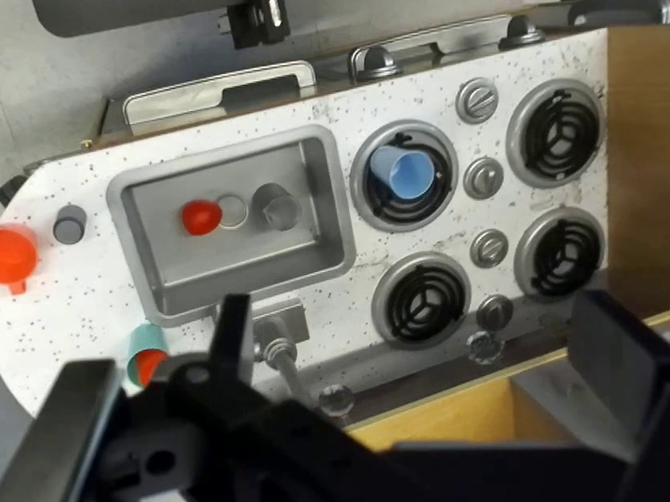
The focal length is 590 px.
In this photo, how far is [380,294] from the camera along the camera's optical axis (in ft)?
2.342

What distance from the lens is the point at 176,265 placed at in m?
0.699

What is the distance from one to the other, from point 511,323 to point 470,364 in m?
0.075

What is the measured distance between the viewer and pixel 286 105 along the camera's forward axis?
0.616 meters

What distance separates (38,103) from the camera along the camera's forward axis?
1.036 m

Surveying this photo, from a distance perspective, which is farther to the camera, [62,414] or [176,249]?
[176,249]

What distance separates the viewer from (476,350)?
697 millimetres

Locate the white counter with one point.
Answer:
(69, 319)

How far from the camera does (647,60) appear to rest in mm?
657

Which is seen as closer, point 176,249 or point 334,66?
point 176,249

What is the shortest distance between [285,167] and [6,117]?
25.07 inches

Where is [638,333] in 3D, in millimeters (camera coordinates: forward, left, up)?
(128, -64, -18)

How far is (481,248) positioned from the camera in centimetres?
73.6

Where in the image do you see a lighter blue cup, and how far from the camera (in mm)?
(402, 172), 589 mm

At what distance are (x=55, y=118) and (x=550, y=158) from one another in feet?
2.775

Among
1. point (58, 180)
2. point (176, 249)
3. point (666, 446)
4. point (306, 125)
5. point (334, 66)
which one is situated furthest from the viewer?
point (334, 66)

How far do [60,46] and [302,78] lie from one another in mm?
548

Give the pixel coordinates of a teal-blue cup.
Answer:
[145,338]

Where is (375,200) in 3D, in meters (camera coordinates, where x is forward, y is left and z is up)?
(0.661, -0.044, 0.056)

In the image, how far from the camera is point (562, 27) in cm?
73.4
